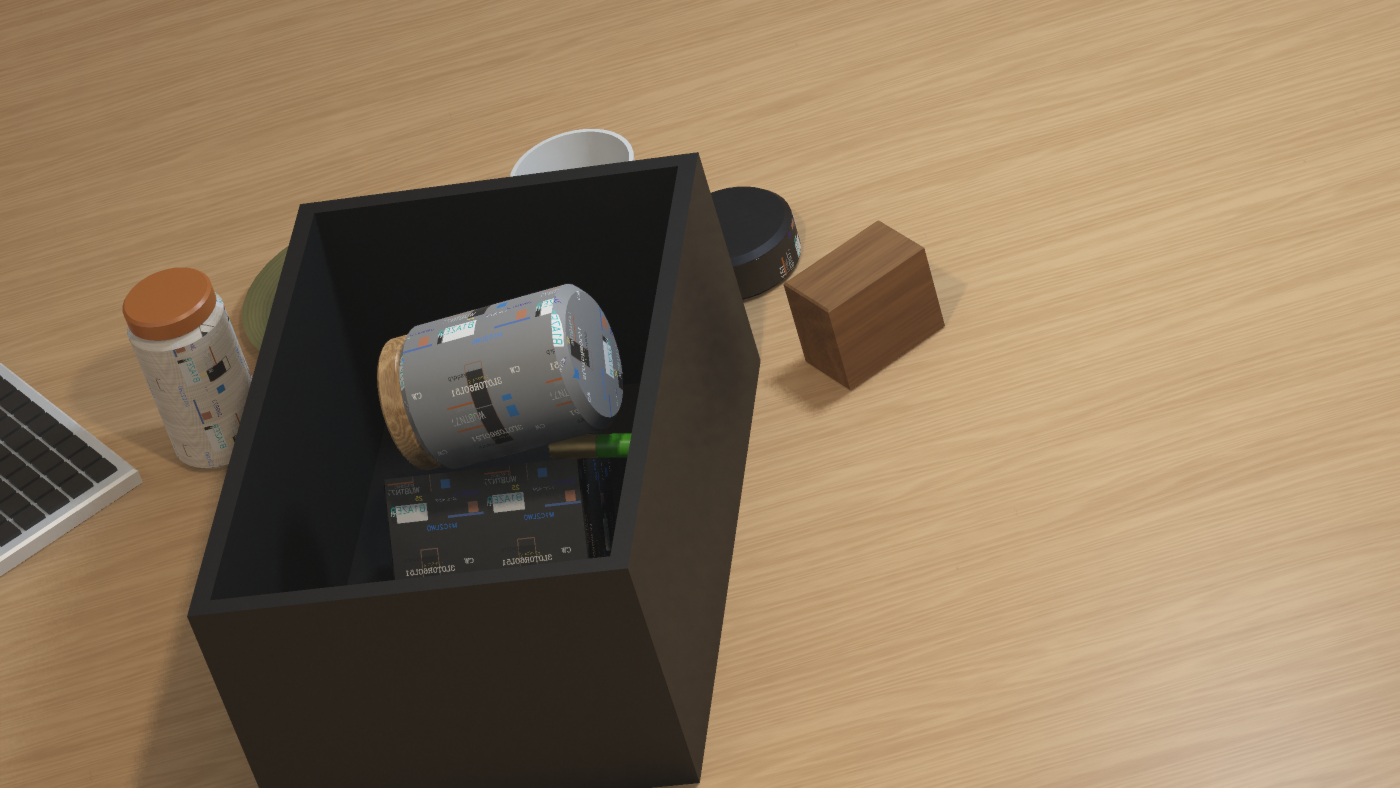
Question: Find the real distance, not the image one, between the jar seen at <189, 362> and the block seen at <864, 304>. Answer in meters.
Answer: 0.43

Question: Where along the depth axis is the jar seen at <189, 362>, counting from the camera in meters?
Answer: 2.91

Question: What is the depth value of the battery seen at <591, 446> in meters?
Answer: 2.71

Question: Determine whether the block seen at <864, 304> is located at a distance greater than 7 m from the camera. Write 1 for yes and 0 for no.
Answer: 0

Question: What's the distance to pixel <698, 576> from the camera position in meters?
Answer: 2.69

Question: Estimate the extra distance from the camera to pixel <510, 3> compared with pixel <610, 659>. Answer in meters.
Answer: 0.73

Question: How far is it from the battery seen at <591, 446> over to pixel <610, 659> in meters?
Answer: 0.18

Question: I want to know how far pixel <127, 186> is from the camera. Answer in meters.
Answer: 3.25

